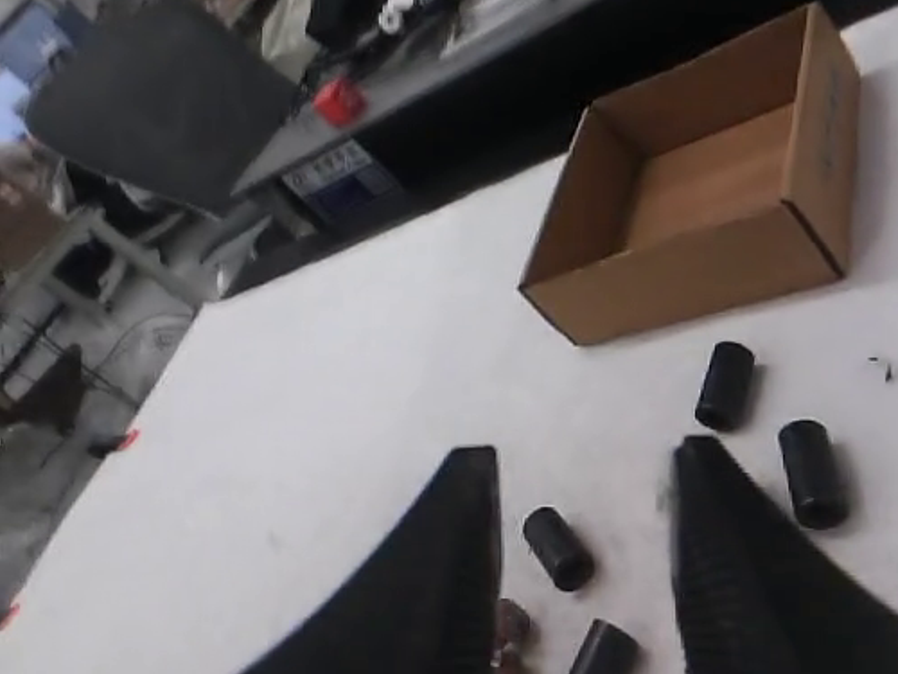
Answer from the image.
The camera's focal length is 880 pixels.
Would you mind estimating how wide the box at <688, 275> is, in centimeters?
15.7 centimeters
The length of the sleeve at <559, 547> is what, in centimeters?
3.5 centimeters
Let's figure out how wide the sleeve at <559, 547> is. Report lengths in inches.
0.7 inches
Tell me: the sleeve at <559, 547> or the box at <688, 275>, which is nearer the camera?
The sleeve
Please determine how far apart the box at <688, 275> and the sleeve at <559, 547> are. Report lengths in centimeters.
12.9 centimeters
